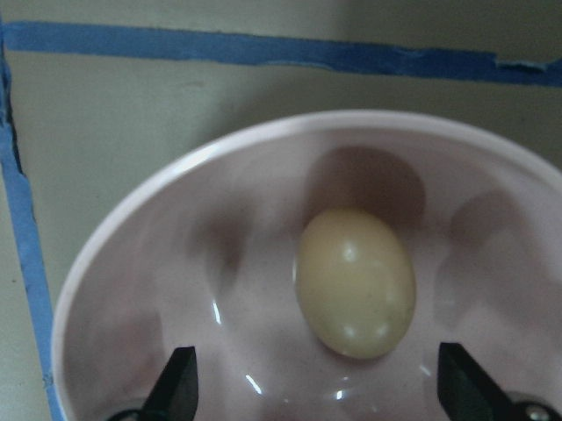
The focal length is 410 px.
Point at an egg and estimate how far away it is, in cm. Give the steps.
Pixel: (354, 281)
Edges: (355, 209), (355, 359)
Apparent size = 359 - 209 = 150 px
Real size ≈ 5.3 cm
Distance = focal length * real size / apparent size = 410 * 5.3 / 150 = 14.5 cm
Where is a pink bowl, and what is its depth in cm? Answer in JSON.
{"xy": [113, 264], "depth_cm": 12.9}
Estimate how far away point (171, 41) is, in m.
0.14
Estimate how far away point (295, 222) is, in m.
0.16
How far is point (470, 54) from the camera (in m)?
0.14
